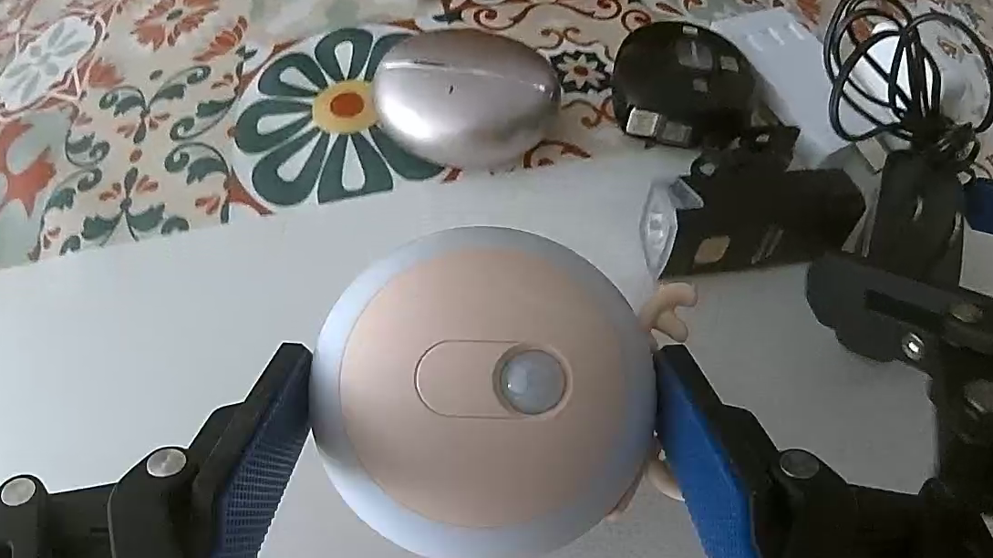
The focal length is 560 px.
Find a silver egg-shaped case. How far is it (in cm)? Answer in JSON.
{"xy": [466, 113], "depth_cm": 16.8}
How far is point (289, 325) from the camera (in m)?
0.156
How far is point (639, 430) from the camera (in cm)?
9.5
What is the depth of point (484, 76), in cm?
17.1
